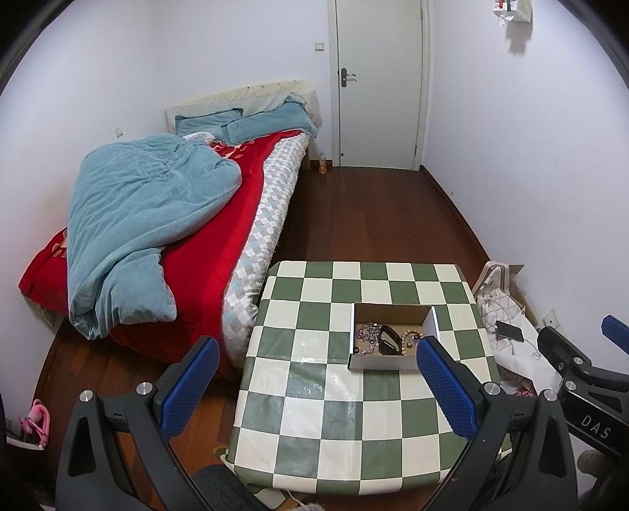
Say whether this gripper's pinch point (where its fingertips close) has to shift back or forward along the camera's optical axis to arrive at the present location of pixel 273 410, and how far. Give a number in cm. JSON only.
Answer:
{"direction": "forward", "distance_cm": 25.4}

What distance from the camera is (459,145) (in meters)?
1.367

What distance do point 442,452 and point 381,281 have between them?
1.442 feet

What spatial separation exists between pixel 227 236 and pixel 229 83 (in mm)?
1962

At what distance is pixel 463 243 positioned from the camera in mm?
1397

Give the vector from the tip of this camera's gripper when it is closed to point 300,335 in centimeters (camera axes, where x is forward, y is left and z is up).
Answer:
(37.6, 3.4, -11.3)

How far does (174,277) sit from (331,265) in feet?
1.408

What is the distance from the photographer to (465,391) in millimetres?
67

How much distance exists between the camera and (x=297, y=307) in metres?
0.559

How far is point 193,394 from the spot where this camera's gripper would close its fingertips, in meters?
0.074

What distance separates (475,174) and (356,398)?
4.960ft

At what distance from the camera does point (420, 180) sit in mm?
2079

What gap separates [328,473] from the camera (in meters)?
0.295

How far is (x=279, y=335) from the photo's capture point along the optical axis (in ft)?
1.660

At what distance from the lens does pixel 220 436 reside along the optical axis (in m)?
0.673

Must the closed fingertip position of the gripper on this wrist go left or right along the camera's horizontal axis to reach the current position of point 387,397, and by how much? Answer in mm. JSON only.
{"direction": "right", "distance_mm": 133}

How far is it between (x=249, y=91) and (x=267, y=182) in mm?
1465

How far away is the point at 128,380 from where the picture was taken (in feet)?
2.510

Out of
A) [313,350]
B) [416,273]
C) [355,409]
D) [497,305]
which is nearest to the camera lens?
[355,409]

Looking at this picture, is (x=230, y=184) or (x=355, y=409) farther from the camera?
(x=230, y=184)

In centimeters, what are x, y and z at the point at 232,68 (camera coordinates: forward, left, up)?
(156.2, 77.5, 182.3)

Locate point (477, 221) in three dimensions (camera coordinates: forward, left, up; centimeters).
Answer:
(128.8, -103.5, 29.2)

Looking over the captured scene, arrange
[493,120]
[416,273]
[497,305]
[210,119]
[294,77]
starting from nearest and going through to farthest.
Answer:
[416,273]
[497,305]
[493,120]
[294,77]
[210,119]

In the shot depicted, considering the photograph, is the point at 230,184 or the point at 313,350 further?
the point at 230,184

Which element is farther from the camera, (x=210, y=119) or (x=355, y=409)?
(x=210, y=119)

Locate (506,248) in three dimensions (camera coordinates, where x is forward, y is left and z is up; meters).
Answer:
(0.984, -1.002, 0.096)

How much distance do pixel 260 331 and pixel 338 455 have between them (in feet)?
1.018
